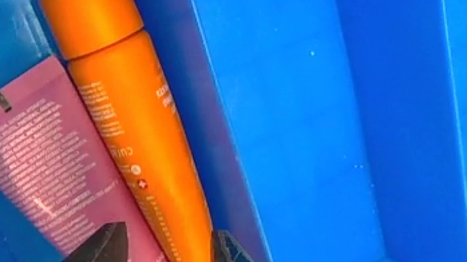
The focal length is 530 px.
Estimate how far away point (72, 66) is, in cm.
17.1
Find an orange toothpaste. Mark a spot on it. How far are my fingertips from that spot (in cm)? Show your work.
Where the fingertips would meet: at (165, 237), depth ≈ 14.9 cm
Orange toothpaste: at (95, 20), depth ≈ 16.1 cm
Forward = object depth − fingertip depth = 16.1 − 14.9 = 1.2 cm
Right of the fingertips ≈ -2.2 cm
Down from the fingertips ≈ -6.5 cm
Total distance = √(forward² + right² + down²) = √(1.2² + (-2.2)² + (-6.5)²) = 7.0 cm
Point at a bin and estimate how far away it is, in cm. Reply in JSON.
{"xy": [380, 23], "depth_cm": 20.2}
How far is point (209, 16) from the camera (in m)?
0.202
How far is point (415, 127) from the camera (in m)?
0.209
